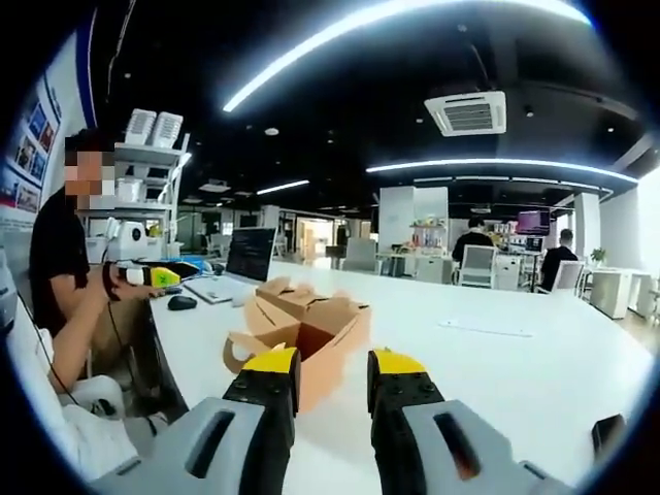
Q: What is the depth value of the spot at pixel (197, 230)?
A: 510 cm
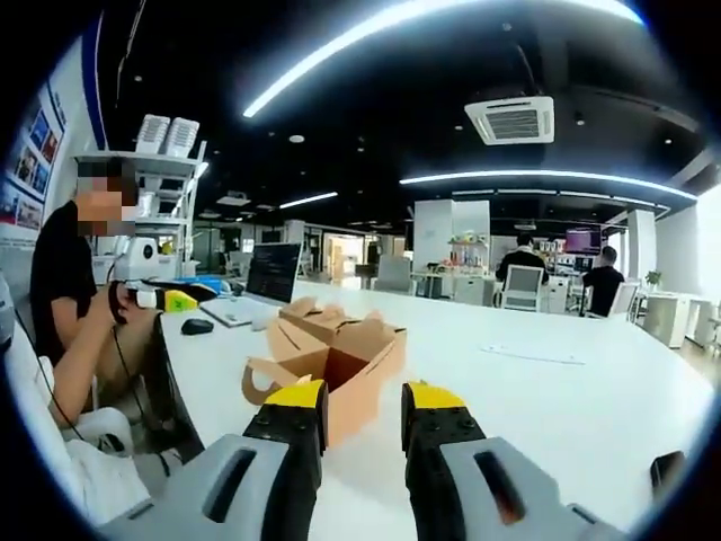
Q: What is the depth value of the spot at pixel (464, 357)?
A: 49 cm
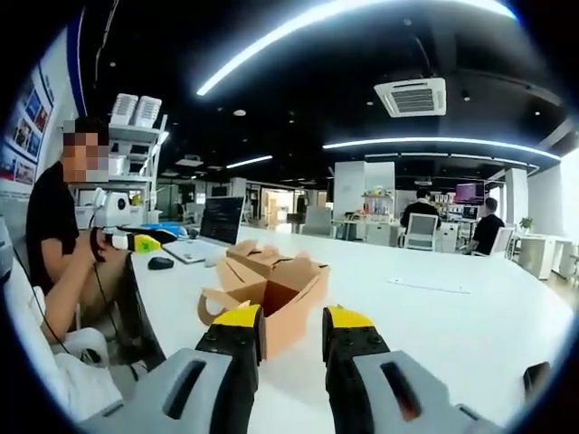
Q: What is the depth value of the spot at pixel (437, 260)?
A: 71 cm
